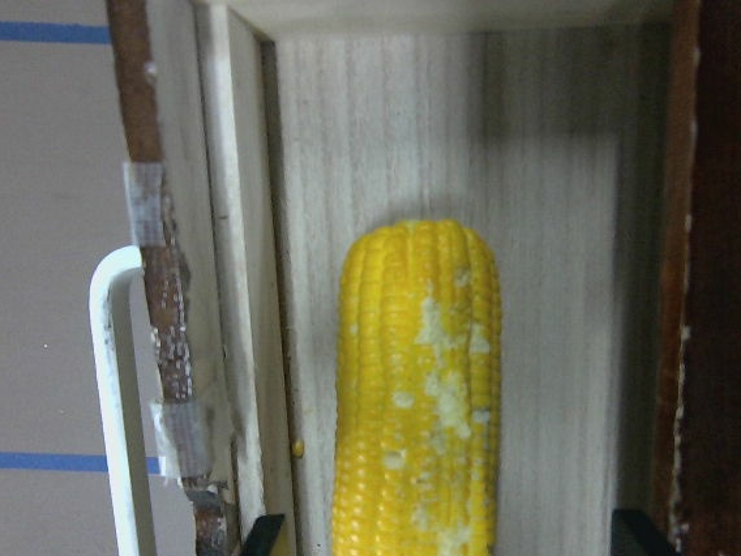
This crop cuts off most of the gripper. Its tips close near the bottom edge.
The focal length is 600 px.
**Am I to the right of the white metal handle, meaning I should slide left? Answer yes or no.**
Yes

**Based on the hand-eye camera, up or down to aim at the white metal handle?**
Up

**Please tell me the depth of the white metal handle as seen from the camera. No need to be exact.**
About 0.19 m

